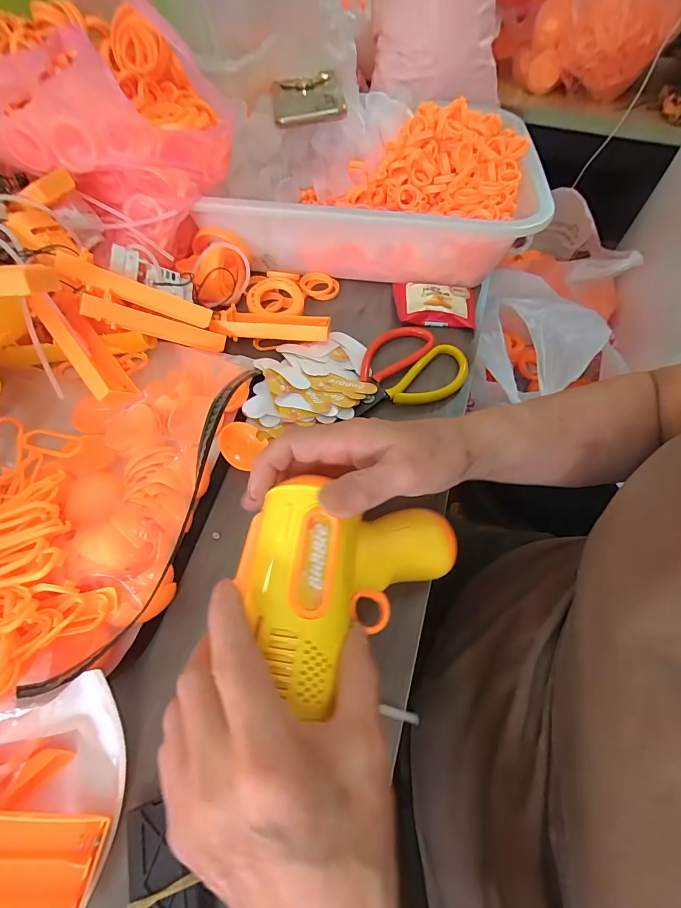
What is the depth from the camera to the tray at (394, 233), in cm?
43.4
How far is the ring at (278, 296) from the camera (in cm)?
40.5
